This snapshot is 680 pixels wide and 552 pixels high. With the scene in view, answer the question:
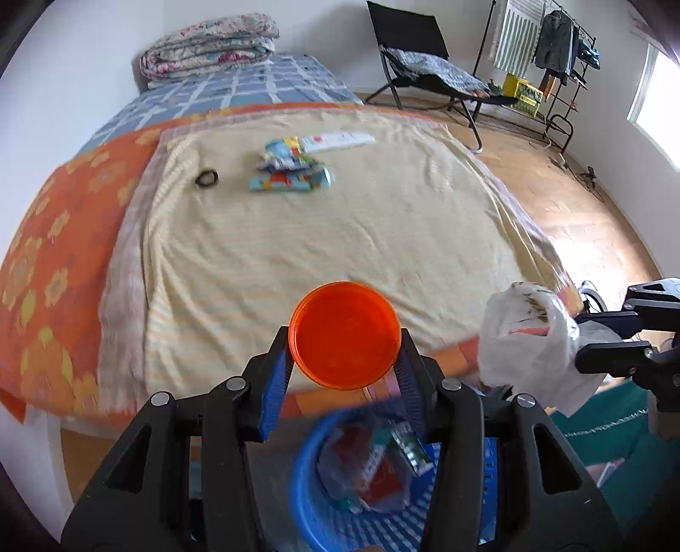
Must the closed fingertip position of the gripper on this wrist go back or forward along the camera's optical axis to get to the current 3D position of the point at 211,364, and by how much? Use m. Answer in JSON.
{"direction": "forward", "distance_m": 0.056}

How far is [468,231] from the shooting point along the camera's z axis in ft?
1.059

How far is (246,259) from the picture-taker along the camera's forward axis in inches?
9.76

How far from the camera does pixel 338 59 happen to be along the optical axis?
1.391 m

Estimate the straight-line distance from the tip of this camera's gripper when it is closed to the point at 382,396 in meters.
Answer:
0.105

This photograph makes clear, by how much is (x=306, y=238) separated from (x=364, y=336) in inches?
7.07

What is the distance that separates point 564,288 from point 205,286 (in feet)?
1.643

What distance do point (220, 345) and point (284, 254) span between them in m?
0.109

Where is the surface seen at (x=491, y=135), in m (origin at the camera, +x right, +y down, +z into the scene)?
(1.099, -0.971, 1.508)

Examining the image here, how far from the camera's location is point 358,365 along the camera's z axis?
105 mm

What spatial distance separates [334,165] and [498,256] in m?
0.264

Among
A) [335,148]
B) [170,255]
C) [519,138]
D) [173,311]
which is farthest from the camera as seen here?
[519,138]

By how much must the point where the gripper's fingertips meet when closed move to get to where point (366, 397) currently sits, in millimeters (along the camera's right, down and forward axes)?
(21, 72, 66)

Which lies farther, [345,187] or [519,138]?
[519,138]

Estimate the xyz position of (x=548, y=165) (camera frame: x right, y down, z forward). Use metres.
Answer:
(1.622, -0.803, 1.454)

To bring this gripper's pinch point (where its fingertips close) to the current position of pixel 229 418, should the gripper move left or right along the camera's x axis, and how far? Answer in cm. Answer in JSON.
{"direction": "left", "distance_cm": 3.1}

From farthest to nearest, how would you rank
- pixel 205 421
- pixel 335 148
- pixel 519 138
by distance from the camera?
pixel 519 138 → pixel 335 148 → pixel 205 421

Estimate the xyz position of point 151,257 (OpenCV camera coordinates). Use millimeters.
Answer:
(-199, -11, 222)

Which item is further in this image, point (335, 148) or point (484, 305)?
point (335, 148)

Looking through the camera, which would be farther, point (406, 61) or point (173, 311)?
point (406, 61)

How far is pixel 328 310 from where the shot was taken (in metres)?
0.114

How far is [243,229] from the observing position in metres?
0.269

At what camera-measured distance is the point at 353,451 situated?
0.361 m

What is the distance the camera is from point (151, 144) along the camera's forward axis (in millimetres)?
402

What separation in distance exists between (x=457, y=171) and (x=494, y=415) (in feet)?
1.462

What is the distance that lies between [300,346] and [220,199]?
0.846ft

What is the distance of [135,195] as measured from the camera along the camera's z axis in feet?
0.963
